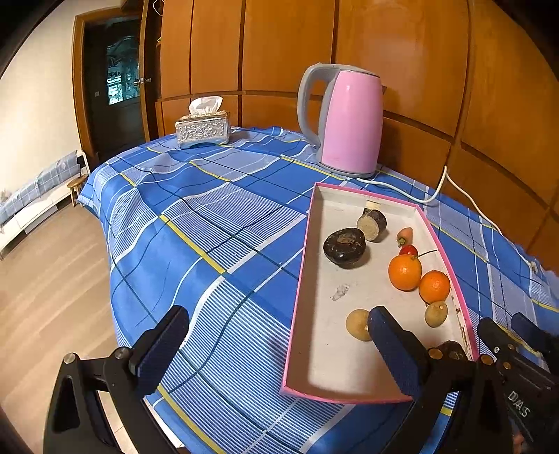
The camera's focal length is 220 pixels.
**If a ripple spread out evenly in all directions from the camera, which object would it pass first, the dark avocado or the pink electric kettle?
A: the dark avocado B: the pink electric kettle**
A

**If the left arm grips the dark avocado across its width and the right arm grips the silver tissue box at (203, 129) the same way, which arm's gripper is open wider, right arm or left arm?
A: right arm B: left arm**
A

